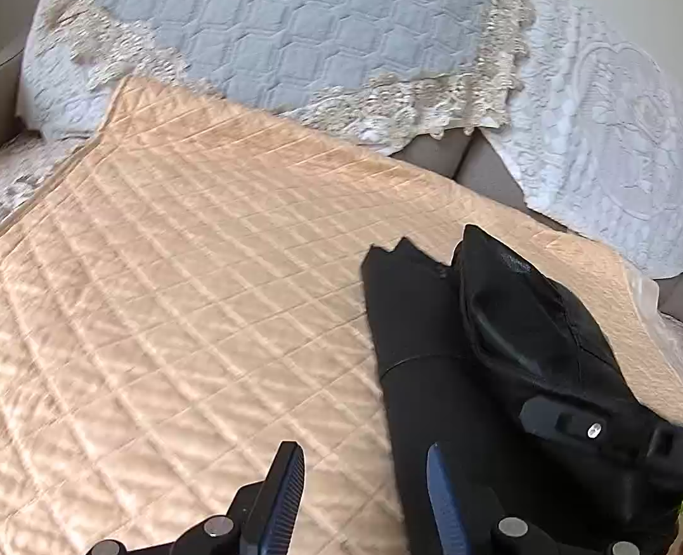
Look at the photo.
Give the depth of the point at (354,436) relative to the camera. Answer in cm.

Its depth is about 18.9 centimetres.

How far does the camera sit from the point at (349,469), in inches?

Close to 6.7 inches.

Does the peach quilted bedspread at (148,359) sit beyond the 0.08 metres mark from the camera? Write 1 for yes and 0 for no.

1

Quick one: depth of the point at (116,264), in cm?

23.9 centimetres from the camera.

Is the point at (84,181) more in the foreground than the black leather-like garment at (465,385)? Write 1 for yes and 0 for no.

0

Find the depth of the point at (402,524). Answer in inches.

Roughly 6.0 inches from the viewpoint.

